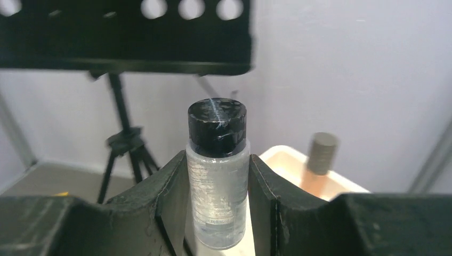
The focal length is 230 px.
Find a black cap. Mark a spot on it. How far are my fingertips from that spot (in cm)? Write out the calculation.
Where the fingertips would meet: pixel (218, 158), depth ≈ 14.9 cm
Black cap: pixel (217, 114), depth ≈ 10.9 cm
Forward = object depth − fingertip depth = 10.9 − 14.9 = -4.0 cm
Right of the fingertips ≈ 0.0 cm
Down from the fingertips ≈ -2.6 cm
Total distance = √(forward² + right² + down²) = √((-4.0)² + 0.0² + (-2.6)²) = 4.8 cm
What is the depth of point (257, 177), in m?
0.103
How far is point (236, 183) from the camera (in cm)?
12.2
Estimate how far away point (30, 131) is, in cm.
75.6
